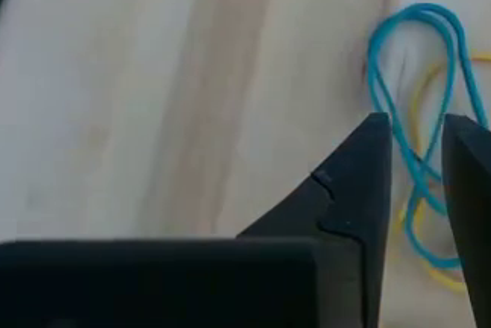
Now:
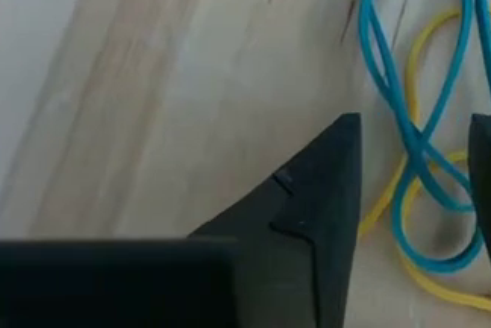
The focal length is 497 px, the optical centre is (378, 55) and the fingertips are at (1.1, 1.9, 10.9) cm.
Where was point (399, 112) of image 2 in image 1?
[404, 146]
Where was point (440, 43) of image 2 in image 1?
[434, 89]
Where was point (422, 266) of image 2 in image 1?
[433, 264]
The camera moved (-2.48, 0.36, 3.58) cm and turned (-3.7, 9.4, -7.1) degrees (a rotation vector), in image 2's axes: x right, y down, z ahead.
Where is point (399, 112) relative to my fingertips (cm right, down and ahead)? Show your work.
Match in image 1: (404, 146)
Lens distortion: small
Without the rotation = (404, 146) rotated by (3.7, -9.4, 7.1) degrees = (313, 111)
Shift in x = 313 - 399 = -86 px
Pixels from centre = 313 - 378 = -65 px
Depth = (focal length * move right - pixels from centre * move ahead) / shift = (497 * (-2.48) - (-65) * 3.58) / (-86) = (-1232.56 - (-232.7)) / (-86) = -999.86 / (-86) = 11.6 cm
Right of the camera = (x - centre x) * depth / focal length = (399 - 378) * 11.6 / 497 = 0.5 cm
Down from the camera = (y - centre y) * depth / focal length = (112 - 55) * 11.6 / 497 = 1.3 cm
Offset = (right, down, depth) - fingertips = (0.5, 1.3, 11.6) - (1.1, 1.9, 10.9) = (-0.6, -0.6, 0.7) cm
Between the fingers? maybe
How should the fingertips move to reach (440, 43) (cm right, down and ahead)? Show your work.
Match in image 1: (434, 89)
Lens distortion: small
Without the rotation = (434, 89) rotated by (3.7, -9.4, 7.1) degrees = (350, 58)
Shift in x = 350 - 440 = -90 px
Pixels from centre = 350 - 378 = -28 px
Depth = (focal length * move right - pixels from centre * move ahead) / shift = (497 * (-2.48) - (-28) * 3.58) / (-90) = (-1232.56 - (-100.24)) / (-90) = -1132.32 / (-90) = 12.6 cm
Right of the camera = (x - centre x) * depth / focal length = (440 - 378) * 12.6 / 497 = 1.6 cm
Down from the camera = (y - centre y) * depth / focal length = (43 - 55) * 12.6 / 497 = -0.3 cm
Offset = (right, down, depth) - fingertips = (1.6, -0.3, 12.6) - (1.1, 1.9, 10.9) = (0.5, -2.2, 1.7) cm
Between the fingers? no
